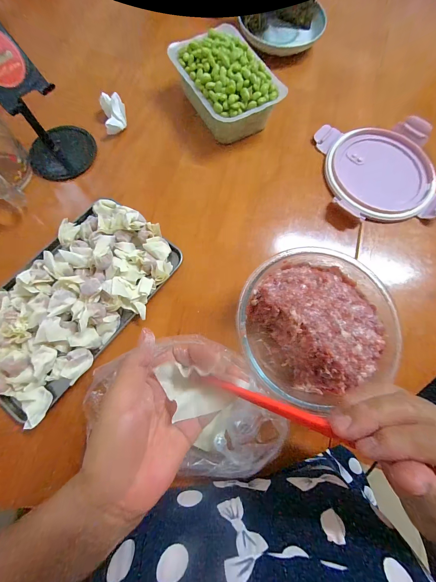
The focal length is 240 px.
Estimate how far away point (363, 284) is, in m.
0.237
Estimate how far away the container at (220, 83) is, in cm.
36.1
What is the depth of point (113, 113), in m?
0.357
